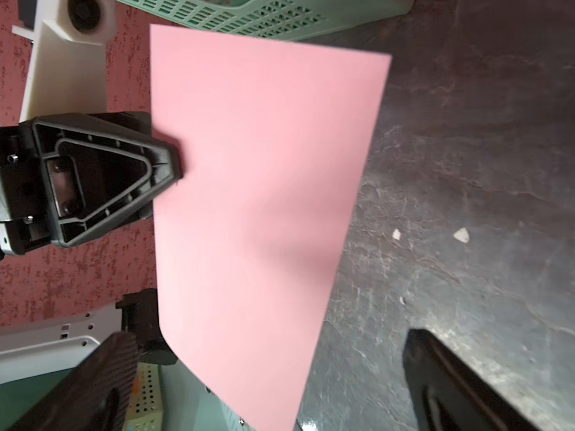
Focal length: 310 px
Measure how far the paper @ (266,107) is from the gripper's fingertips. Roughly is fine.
The distance from the fingertips to the paper is 7cm.
